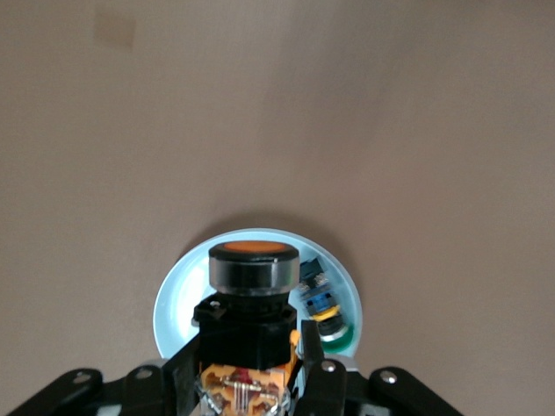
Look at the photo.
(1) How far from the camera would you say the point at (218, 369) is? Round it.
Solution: About 5 inches.
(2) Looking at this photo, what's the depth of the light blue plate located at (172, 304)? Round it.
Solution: About 12 inches.
